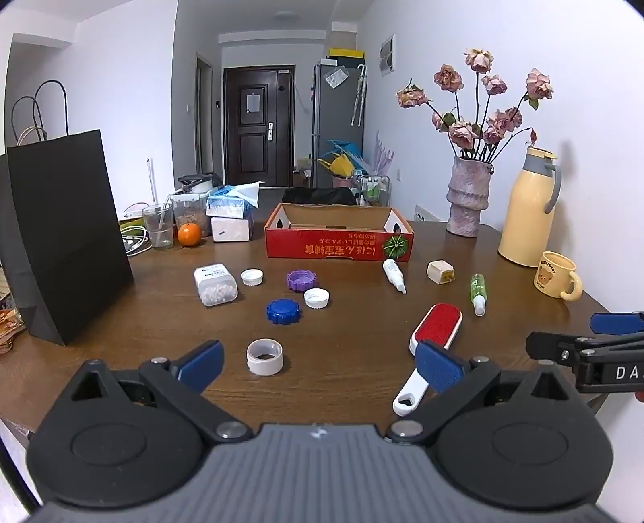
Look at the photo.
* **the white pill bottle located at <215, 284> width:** 69 millimeters
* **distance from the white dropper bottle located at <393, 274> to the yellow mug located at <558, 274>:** 388 millimeters
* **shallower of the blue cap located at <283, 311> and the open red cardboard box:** the blue cap
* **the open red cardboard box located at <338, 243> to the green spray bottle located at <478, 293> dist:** 312 millimeters
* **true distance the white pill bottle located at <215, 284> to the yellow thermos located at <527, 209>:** 746 millimeters
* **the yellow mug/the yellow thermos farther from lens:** the yellow thermos
